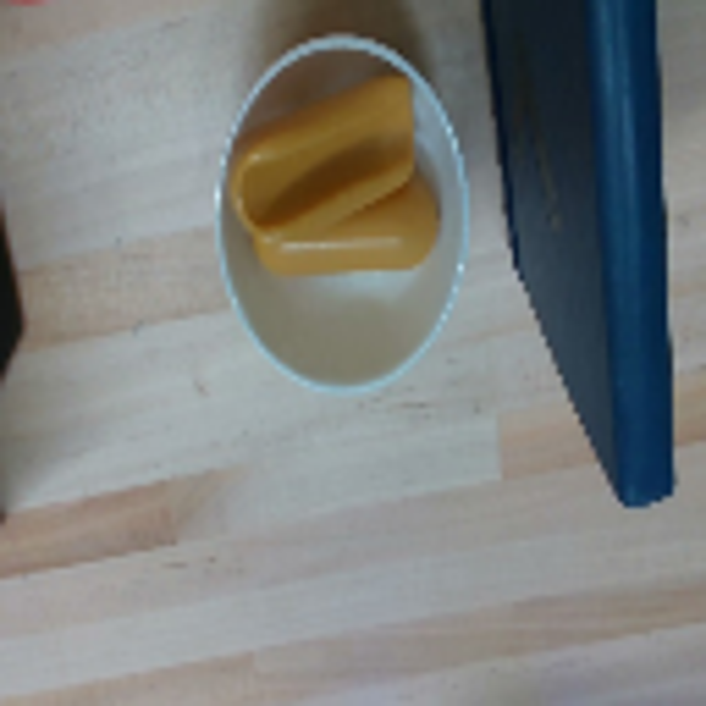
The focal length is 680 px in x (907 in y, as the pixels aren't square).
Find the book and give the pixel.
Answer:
[587, 223]

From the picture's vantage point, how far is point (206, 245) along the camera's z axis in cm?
34.0

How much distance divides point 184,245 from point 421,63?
0.133 meters

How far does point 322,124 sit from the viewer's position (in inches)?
11.81

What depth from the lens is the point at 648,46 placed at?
0.171 metres

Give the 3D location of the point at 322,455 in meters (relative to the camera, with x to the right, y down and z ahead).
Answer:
(-0.018, 0.044, 0.388)

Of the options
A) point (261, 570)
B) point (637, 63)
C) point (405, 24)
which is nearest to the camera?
point (637, 63)

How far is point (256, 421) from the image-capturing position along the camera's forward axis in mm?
377

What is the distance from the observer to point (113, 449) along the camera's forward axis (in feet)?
1.260

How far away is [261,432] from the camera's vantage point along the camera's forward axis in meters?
0.380

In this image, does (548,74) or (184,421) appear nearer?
(548,74)

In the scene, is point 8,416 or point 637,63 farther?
point 8,416

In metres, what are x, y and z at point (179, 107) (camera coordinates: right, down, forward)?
(-0.081, -0.084, 0.316)

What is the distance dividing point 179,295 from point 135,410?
6.0 cm

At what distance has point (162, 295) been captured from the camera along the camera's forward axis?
0.350 metres

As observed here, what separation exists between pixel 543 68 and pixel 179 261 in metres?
0.197

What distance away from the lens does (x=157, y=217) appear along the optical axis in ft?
1.100

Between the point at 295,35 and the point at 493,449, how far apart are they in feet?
0.651
